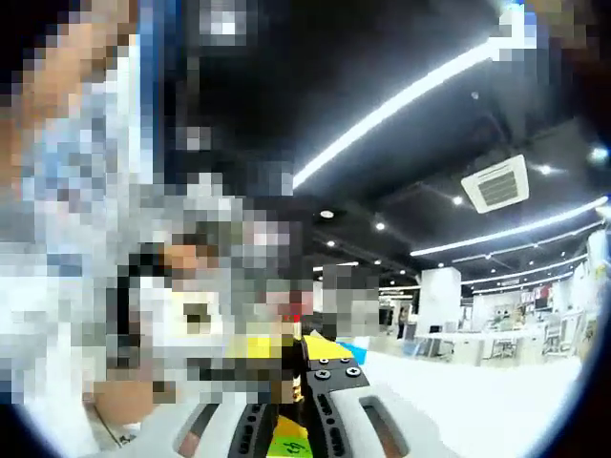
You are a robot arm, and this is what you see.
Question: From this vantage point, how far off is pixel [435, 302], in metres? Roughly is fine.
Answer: 4.85 m

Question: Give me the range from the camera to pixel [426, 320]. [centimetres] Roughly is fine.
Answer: 487 cm

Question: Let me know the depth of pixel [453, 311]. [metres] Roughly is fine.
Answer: 4.49 m

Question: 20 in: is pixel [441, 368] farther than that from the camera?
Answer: yes

